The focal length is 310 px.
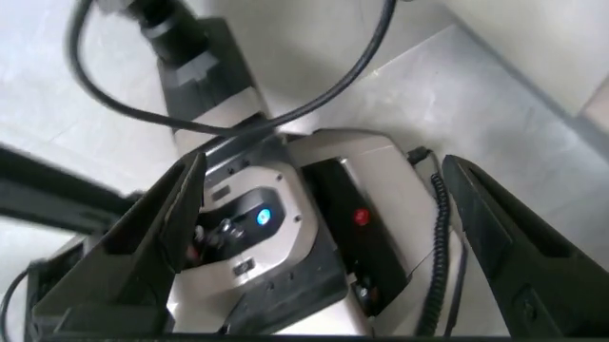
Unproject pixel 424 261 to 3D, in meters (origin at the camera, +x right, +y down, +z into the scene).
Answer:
(0.226, 0.171, 0.582)

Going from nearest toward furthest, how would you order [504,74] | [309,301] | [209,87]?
[309,301] → [209,87] → [504,74]

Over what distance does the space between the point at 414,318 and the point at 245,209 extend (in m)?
0.37

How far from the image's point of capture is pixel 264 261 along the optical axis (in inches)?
16.11

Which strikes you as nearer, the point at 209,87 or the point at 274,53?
the point at 209,87

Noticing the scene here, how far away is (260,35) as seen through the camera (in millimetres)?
717

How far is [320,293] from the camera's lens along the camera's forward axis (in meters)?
0.38

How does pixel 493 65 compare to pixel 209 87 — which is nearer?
pixel 209 87

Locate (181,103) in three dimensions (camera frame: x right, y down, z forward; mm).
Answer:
(-222, -122, 570)

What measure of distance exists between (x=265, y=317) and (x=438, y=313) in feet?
1.05

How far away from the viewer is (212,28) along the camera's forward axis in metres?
0.61

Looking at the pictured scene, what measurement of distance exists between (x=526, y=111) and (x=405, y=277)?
480 millimetres

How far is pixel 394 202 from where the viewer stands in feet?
2.06

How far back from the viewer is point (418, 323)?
0.55 metres

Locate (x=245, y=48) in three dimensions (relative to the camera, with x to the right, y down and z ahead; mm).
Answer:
(-136, -283, 732)

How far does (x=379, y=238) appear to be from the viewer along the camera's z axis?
0.61m

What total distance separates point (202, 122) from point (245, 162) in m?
0.11

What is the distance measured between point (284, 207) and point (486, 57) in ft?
2.30

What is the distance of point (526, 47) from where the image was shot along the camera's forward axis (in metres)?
0.58

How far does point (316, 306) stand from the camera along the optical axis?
14.69 inches

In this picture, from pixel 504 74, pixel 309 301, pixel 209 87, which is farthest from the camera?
pixel 504 74

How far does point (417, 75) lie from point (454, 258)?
50.9 centimetres
